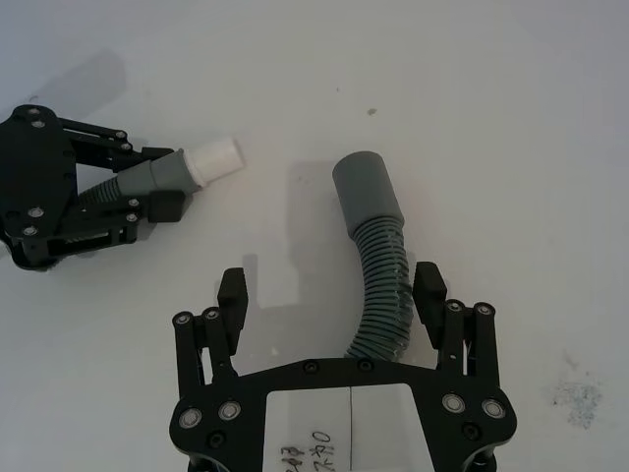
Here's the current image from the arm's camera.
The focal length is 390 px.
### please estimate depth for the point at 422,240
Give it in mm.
176

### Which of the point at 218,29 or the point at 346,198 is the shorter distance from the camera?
point at 346,198

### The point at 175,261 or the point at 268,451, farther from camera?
point at 175,261

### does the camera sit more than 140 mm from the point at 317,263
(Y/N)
Y

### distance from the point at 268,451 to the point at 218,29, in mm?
243

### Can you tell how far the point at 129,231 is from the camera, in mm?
171

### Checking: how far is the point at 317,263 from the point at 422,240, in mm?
49

